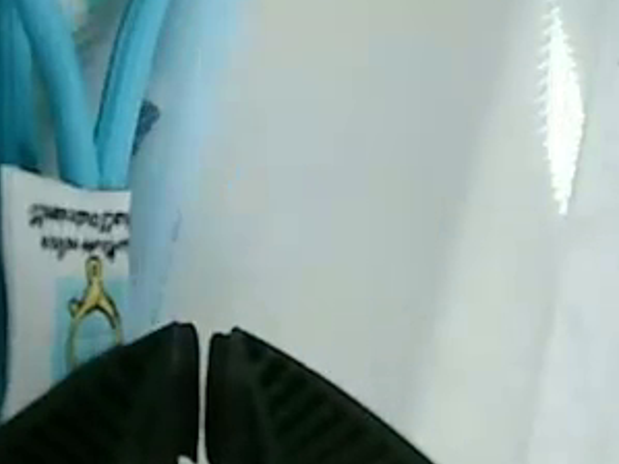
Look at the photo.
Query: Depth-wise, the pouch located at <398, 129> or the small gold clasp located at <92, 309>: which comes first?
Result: small gold clasp
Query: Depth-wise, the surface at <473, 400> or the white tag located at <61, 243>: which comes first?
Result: white tag located at <61, 243>
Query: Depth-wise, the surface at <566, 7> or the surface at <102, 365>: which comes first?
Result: surface at <102, 365>
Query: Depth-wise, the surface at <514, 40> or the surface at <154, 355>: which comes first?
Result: surface at <154, 355>
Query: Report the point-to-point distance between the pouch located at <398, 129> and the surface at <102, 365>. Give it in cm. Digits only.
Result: 7.8
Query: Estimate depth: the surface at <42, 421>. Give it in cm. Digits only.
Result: 11.1
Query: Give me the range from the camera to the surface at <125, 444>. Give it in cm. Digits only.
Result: 10.7
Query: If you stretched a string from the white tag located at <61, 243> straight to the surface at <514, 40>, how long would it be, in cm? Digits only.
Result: 10.0
